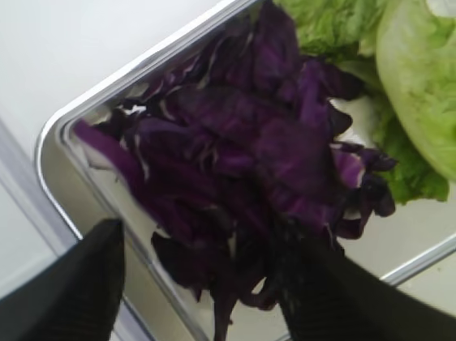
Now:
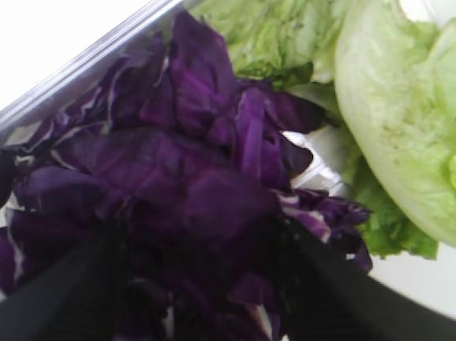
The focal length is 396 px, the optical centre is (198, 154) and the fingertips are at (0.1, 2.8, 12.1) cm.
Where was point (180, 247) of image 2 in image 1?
[251, 175]
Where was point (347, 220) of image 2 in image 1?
[377, 167]
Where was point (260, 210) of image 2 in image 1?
[314, 149]
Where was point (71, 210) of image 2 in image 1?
[169, 148]
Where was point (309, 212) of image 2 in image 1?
[350, 153]
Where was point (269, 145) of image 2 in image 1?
[320, 106]
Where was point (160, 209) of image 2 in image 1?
[239, 145]
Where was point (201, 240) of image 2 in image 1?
[269, 169]
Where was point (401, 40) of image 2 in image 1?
[426, 26]
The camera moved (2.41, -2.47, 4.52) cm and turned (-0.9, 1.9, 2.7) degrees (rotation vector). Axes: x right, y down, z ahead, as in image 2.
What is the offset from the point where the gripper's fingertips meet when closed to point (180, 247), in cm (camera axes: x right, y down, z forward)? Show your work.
Same point in image 1: (251, 175)
Lens distortion: small
Corrected for the turn = (251, 175) rotated by (0.9, -1.9, -2.7) degrees = (238, 166)
Disparity in y = 166 - 247 = -81 px
Pixels from centre = 166 - 154 = 12 px
Depth = (focal length * move down - pixels from centre * move ahead) / disparity = (396 * (-2.47) - 12 * 4.52) / (-81) = (-978.12 - 54.24) / (-81) = -1032.36 / (-81) = 12.7 cm
Right of the camera = (x - centre x) * depth / focal length = (180 - 198) * 12.7 / 396 = -0.6 cm
Down from the camera = (y - centre y) * depth / focal length = (247 - 154) * 12.7 / 396 = 3.0 cm
Offset = (right, down, depth) - fingertips = (-0.6, 3.0, 12.7) - (0.1, 2.8, 12.1) = (-0.7, 0.2, 0.6) cm
Between the fingers? yes
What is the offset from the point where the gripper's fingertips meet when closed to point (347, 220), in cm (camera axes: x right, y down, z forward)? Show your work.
Same point in image 1: (377, 167)
Lens distortion: small
Corrected for the turn = (377, 167) rotated by (0.9, -1.9, -2.7) degrees = (362, 153)
Disparity in y = 153 - 220 = -67 px
Pixels from centre = 153 - 154 = -1 px
Depth = (focal length * move down - pixels from centre * move ahead) / disparity = (396 * (-2.47) - (-1) * 4.52) / (-67) = (-978.12 - (-4.52)) / (-67) = -973.6 / (-67) = 14.5 cm
Right of the camera = (x - centre x) * depth / focal length = (347 - 198) * 14.5 / 396 = 5.5 cm
Down from the camera = (y - centre y) * depth / focal length = (220 - 154) * 14.5 / 396 = 2.4 cm
Offset = (right, down, depth) - fingertips = (5.5, 2.4, 14.5) - (0.1, 2.8, 12.1) = (5.4, -0.4, 2.4) cm
Between the fingers? no
